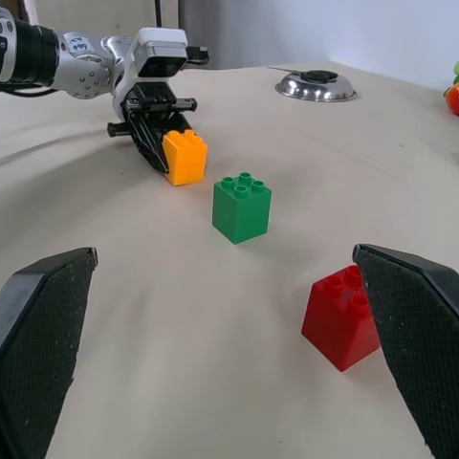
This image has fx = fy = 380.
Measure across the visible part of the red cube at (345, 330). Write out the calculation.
Actual size ≈ 5.1 cm
Edges: (320, 280), (360, 360)
Size in pixels = sqrt((360 - 320)^2 + (360 - 280)^2) = 89 px
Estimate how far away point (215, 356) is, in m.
0.219
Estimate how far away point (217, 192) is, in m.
0.303
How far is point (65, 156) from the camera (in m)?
0.434
